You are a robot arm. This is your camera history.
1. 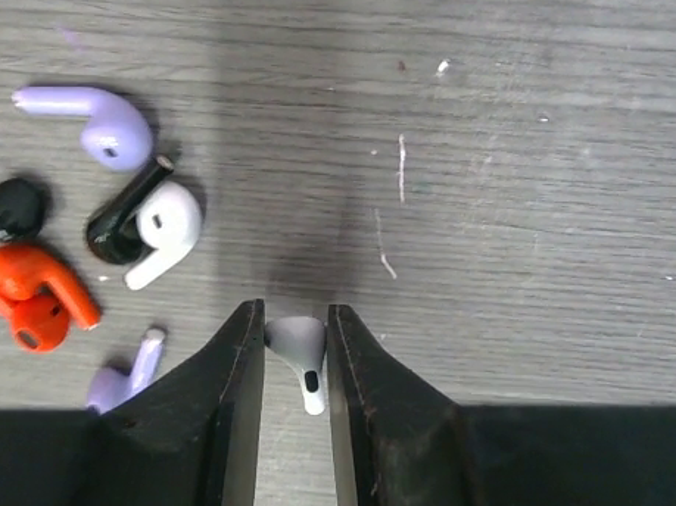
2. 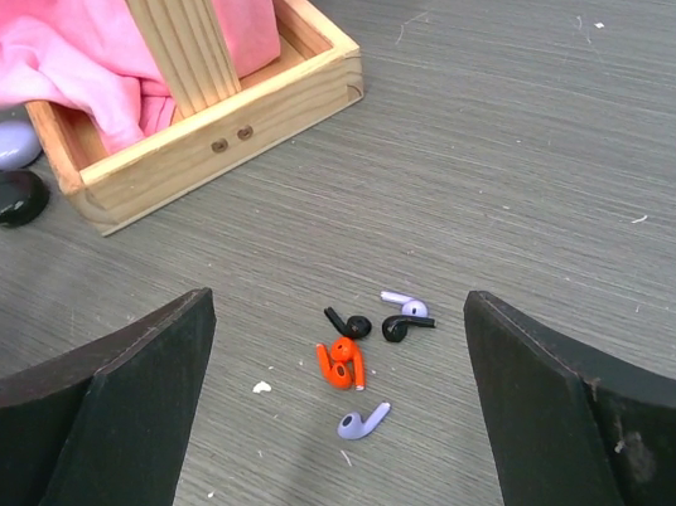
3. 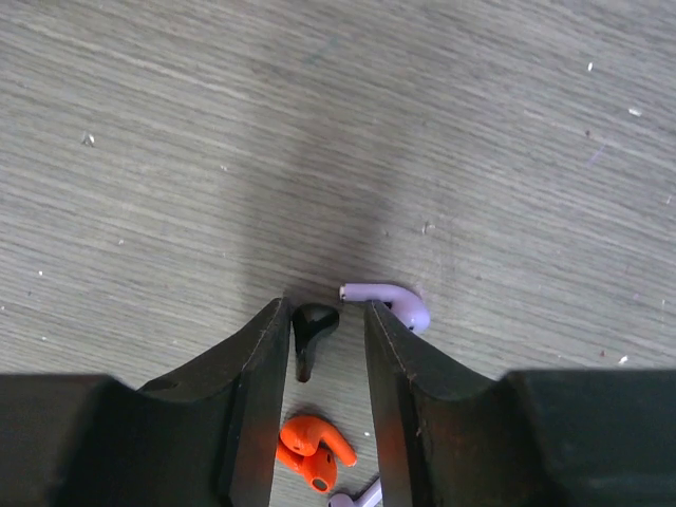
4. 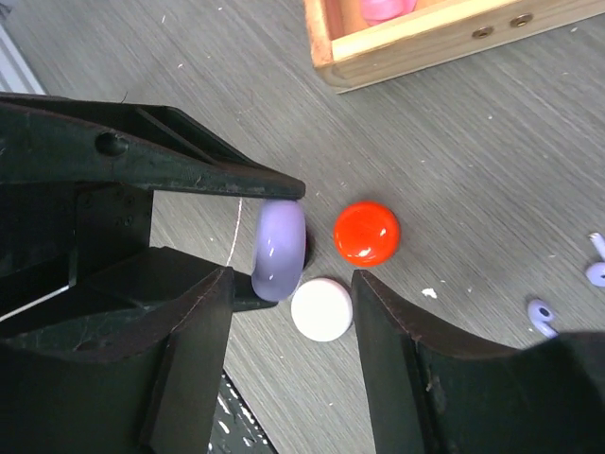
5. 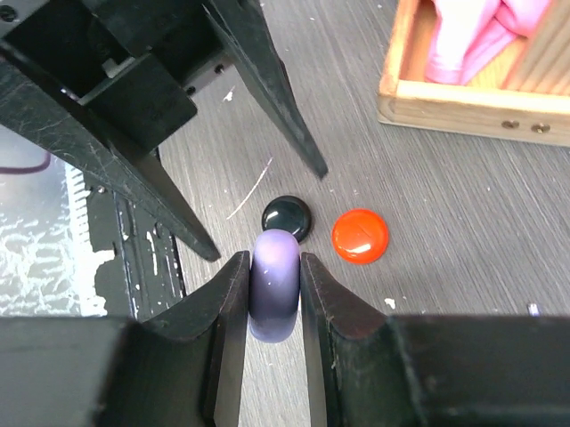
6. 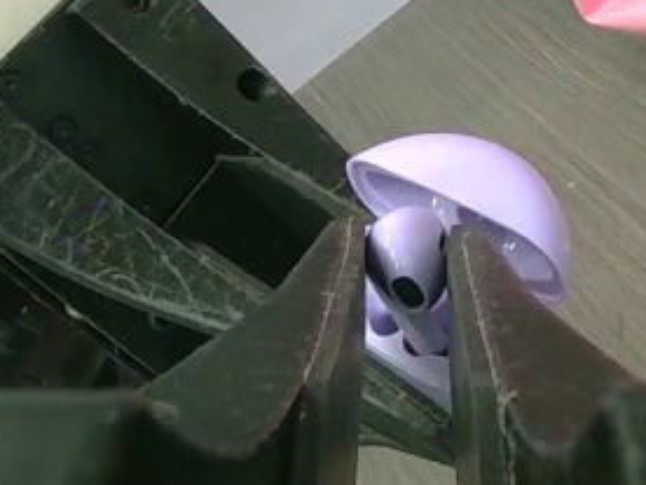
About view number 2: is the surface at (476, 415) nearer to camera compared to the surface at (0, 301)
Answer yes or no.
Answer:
yes
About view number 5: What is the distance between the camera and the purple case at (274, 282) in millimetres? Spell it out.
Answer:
one hundred thirty-two millimetres
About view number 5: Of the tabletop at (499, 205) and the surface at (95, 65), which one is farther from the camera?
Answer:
the tabletop at (499, 205)
